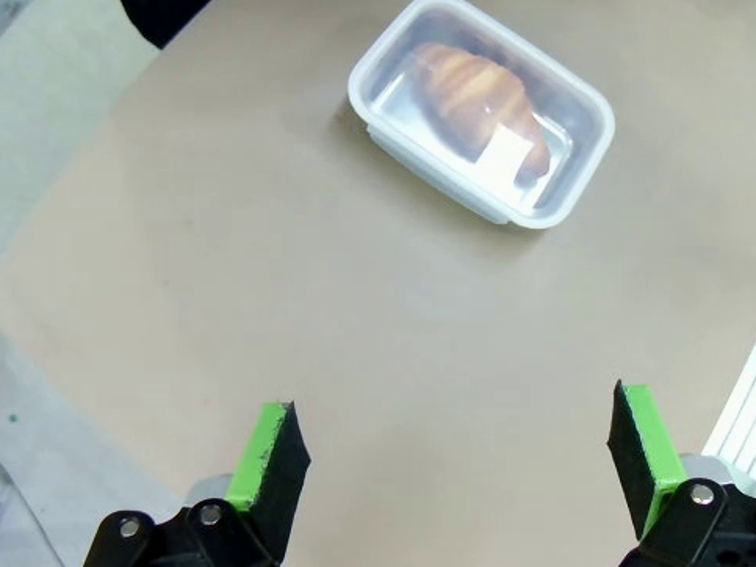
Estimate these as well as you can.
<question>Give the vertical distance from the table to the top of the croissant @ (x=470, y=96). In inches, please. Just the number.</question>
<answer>1.8</answer>
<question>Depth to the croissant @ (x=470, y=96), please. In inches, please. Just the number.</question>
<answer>17.2</answer>
